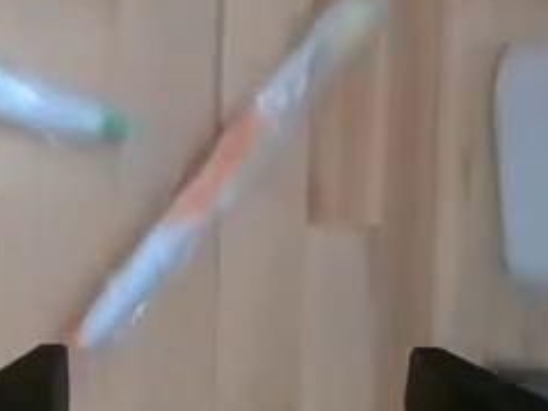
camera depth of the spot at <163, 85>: 25.8 cm
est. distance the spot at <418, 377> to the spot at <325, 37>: 22.2 cm
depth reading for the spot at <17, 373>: 8.9 cm
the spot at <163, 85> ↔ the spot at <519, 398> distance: 19.2 cm
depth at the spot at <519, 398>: 8.9 cm
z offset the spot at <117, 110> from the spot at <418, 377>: 14.1 cm
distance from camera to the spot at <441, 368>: 10.0 cm
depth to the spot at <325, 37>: 30.7 cm
